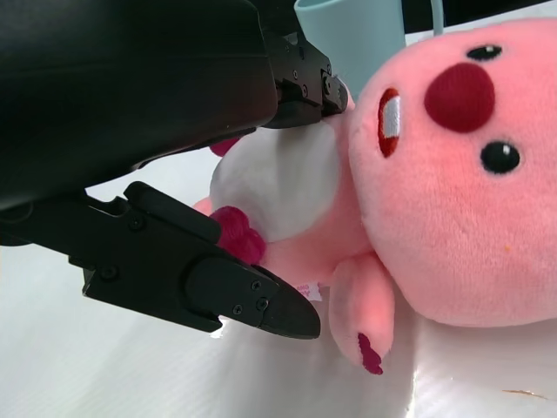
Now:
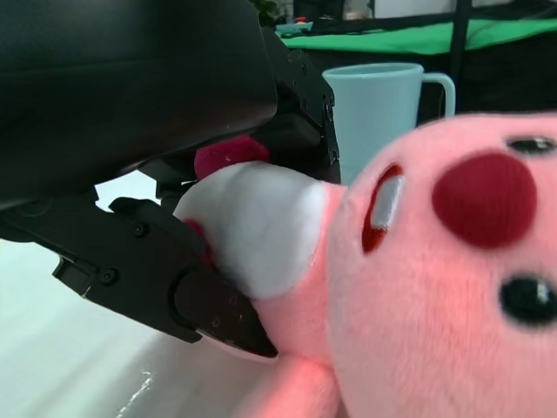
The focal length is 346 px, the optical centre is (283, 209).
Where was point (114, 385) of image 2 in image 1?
[200, 353]
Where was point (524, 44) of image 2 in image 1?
out of view
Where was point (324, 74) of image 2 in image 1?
[295, 7]
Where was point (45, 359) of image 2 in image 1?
[145, 344]
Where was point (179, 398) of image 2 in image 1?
[250, 352]
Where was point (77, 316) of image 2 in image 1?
hidden
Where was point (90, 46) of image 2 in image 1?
on the gripper
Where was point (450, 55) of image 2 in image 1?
out of view
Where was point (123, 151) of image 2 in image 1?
on the gripper
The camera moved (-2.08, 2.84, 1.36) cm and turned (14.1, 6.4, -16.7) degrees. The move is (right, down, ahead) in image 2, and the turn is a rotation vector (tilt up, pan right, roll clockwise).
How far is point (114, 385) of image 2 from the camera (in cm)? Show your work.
Same point in image 1: (200, 353)
Lens distortion: small
Without the rotation = (200, 353) rotated by (-14.1, -6.4, 16.7) degrees = (83, 431)
Disparity in y = 431 − 385 = 46 px
Pixels from centre = 431 − 209 = 222 px
Depth = (focal length × move down − pixels from centre × move ahead) ÷ disparity = (346 × 2.84 − 222 × 1.36) ÷ 46 = (982.64 − 301.92) ÷ 46 = 680.72 ÷ 46 = 14.8 cm
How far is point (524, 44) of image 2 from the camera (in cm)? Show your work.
Same point in image 1: out of view, so can't triangulate
Depth by eye ≈ 55.1 cm
